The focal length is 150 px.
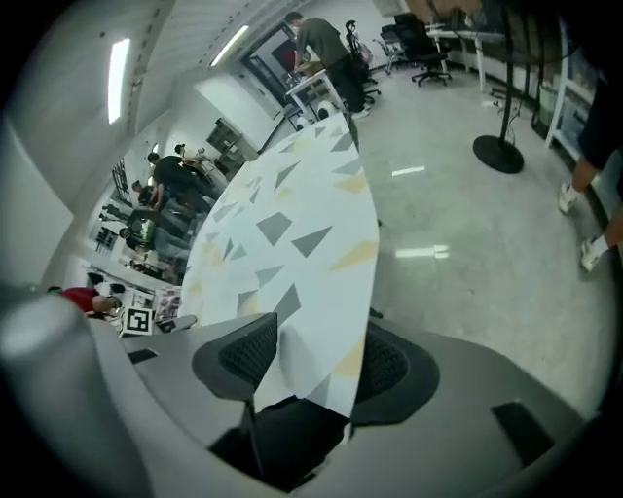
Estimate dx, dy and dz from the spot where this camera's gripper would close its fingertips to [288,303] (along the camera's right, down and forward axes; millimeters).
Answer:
(-27, 29, 93)

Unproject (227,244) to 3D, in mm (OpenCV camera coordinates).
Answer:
(-252, -5, 400)

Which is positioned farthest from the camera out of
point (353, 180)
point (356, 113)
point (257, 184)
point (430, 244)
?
point (356, 113)

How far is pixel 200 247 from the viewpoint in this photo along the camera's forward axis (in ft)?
1.62

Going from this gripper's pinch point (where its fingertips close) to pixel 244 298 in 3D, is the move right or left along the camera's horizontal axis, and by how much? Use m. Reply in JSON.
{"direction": "left", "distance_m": 0.123}

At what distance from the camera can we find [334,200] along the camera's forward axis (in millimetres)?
237

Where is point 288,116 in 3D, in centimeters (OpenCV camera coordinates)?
(-42.7, -230.8, 209.7)

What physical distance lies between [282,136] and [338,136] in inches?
149.08

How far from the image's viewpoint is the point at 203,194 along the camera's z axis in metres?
2.33

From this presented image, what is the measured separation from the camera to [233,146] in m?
2.90

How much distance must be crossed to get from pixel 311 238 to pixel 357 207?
85 millimetres

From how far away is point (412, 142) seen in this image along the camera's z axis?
100.4cm

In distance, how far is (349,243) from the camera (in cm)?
18.9

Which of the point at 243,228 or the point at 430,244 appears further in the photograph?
the point at 430,244

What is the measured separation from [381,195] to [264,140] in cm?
402.0

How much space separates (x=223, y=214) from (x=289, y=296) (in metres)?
0.48

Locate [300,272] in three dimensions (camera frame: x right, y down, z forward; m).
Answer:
(-0.018, 0.039, 0.213)

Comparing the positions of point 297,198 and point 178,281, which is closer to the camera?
point 297,198

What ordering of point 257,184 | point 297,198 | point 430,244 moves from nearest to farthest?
1. point 297,198
2. point 257,184
3. point 430,244

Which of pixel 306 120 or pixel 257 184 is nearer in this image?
pixel 257 184

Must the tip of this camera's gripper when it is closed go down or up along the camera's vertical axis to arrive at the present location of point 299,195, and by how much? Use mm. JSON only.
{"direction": "up", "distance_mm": 162}

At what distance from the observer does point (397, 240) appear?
0.81 m

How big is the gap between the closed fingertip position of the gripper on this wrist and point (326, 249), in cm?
11.3

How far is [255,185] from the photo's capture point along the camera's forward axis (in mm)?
478

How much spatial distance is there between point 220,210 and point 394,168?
48.16 inches

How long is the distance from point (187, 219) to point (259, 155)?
8.159ft

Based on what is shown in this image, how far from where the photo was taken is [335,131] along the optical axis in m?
0.35
